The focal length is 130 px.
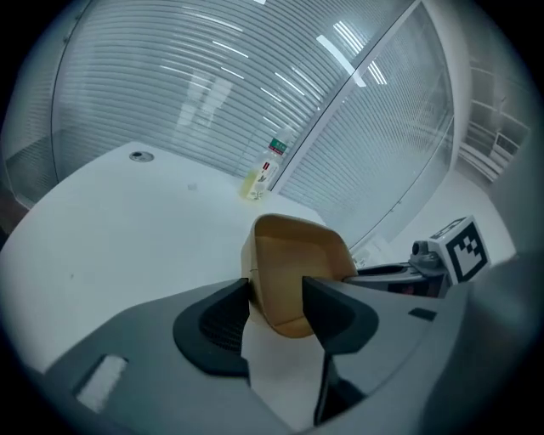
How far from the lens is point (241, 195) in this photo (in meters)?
0.34

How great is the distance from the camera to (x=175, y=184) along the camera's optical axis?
227mm

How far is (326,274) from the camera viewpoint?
0.15 m

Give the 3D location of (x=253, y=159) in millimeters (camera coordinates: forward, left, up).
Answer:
(420, 66, 202)

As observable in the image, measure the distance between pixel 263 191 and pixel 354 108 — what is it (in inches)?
19.59

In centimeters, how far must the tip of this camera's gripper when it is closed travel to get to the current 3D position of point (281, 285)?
2.5

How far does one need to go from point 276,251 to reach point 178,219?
0.16m

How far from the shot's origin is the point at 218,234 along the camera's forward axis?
0.678 ft

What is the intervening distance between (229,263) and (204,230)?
0.227 feet

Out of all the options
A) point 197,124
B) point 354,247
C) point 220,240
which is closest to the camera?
point 220,240

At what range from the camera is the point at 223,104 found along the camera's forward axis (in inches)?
11.34

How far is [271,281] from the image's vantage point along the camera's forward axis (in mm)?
122

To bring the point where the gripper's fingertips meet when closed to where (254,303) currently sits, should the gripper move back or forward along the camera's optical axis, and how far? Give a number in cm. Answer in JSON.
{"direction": "back", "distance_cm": 2.6}

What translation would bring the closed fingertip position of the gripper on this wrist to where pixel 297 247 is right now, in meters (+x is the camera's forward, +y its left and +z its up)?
(0.044, -0.023, 0.016)

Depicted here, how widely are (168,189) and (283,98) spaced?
41.0 cm

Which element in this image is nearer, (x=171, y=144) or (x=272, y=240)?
(x=272, y=240)

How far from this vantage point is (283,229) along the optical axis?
0.460 ft

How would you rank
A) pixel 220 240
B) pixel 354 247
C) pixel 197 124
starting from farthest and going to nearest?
pixel 354 247
pixel 197 124
pixel 220 240

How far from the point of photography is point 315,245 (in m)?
0.16

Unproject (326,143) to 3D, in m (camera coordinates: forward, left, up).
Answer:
(0.446, -0.215, 0.295)

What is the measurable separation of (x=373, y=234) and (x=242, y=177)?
1273 mm

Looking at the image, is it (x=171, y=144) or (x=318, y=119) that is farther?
(x=318, y=119)

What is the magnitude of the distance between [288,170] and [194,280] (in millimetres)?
438

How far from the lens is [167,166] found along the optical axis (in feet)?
0.82

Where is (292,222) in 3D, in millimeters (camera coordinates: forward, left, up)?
(138, -22, -5)

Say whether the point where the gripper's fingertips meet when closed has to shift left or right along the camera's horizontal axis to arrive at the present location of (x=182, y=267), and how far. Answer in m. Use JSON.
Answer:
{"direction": "left", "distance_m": 0.120}

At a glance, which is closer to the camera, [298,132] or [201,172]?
[201,172]
